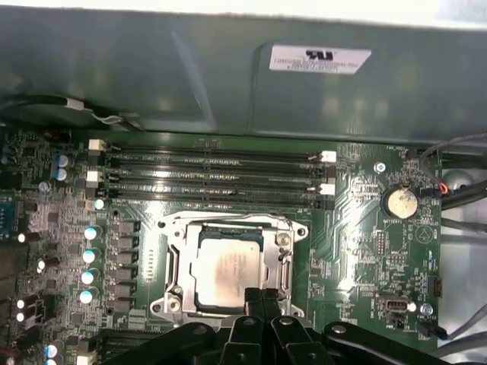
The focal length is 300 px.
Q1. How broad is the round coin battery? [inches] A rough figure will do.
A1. 1 inch

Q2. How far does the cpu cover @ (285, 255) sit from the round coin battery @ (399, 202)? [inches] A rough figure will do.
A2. 3 inches

